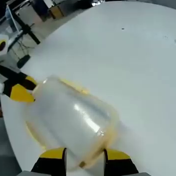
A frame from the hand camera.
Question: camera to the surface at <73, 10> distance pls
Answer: 394.2 centimetres.

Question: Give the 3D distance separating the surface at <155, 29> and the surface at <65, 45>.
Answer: 38.5 centimetres.

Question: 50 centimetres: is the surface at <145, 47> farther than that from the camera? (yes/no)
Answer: No.

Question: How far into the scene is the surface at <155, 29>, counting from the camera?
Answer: 30.5 centimetres.

